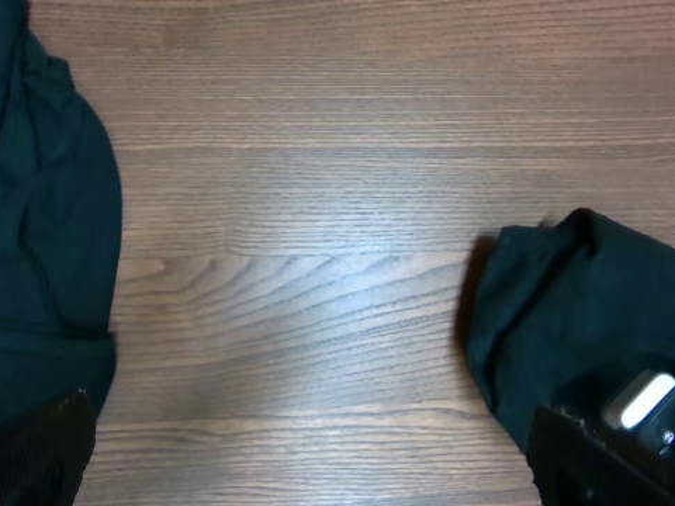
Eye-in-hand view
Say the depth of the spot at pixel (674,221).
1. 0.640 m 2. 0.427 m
2.
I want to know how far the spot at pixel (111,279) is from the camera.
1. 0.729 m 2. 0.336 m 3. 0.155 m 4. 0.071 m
2.
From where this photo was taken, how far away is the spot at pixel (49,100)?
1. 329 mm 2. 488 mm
1.
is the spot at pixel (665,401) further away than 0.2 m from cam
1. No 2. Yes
2.
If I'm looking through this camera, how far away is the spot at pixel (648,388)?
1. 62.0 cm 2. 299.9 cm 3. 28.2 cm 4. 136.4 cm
3.
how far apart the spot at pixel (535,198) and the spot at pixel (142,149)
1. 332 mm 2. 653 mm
1.
